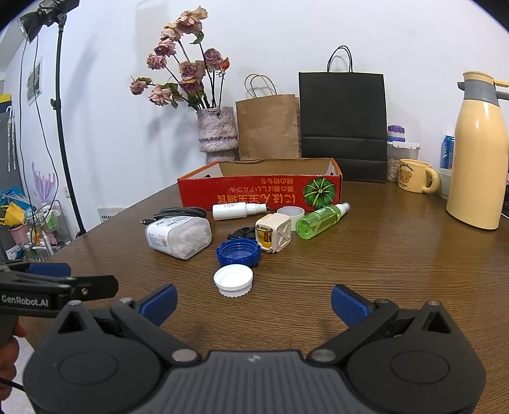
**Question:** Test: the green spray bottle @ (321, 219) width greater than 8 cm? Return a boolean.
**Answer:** false

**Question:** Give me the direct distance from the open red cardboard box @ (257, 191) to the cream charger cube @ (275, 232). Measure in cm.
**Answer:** Roughly 16.5 cm.

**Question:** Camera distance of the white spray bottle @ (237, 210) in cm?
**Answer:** I'd estimate 41.8 cm.

